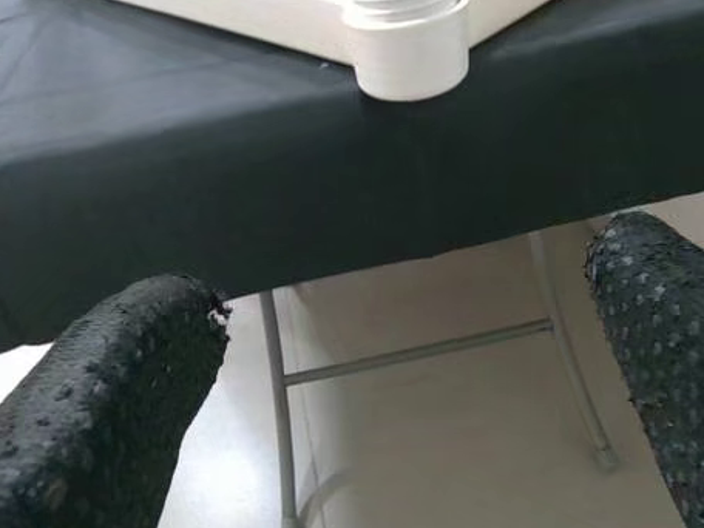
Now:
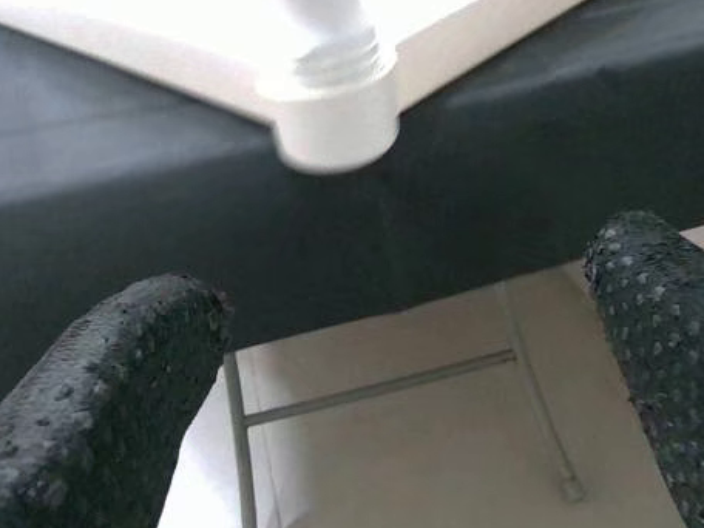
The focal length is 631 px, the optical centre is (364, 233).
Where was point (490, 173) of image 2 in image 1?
[526, 128]
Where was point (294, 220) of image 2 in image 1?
[335, 170]
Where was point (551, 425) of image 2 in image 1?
[587, 394]
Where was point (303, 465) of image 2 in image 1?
[340, 424]
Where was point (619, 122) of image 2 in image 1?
[658, 78]
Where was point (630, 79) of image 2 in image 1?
[671, 34]
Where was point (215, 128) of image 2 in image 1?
[261, 83]
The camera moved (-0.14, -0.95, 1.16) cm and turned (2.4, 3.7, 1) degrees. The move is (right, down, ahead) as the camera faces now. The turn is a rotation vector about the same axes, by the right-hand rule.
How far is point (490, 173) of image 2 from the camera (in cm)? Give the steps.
Match in image 1: (526, 128)
Lens distortion: small
With the camera's turn undone = (526, 128) rotated by (-2.4, -3.7, -1) degrees = (481, 154)
Parallax in y = 154 - 173 = -19 px
Pixels from centre = 154 - 233 = -79 px
Depth = (focal length * move down - pixels from centre * move ahead) / parallax = (631 * (-0.95) - (-79) * 1.16) / (-19) = (-599.45 - (-91.64)) / (-19) = -507.81 / (-19) = 26.7 cm
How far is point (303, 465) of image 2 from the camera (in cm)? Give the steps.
Match in image 1: (340, 424)
Lens distortion: small
With the camera's turn undone = (340, 424) rotated by (-2.4, -3.7, -1) degrees = (302, 455)
Parallax in y = 455 - 465 = -10 px
Pixels from centre = 455 - 233 = 222 px
Depth = (focal length * move down - pixels from centre * move ahead) / parallax = (631 * (-0.95) - 222 * 1.16) / (-10) = (-599.45 - 257.52) / (-10) = -856.97 / (-10) = 85.7 cm
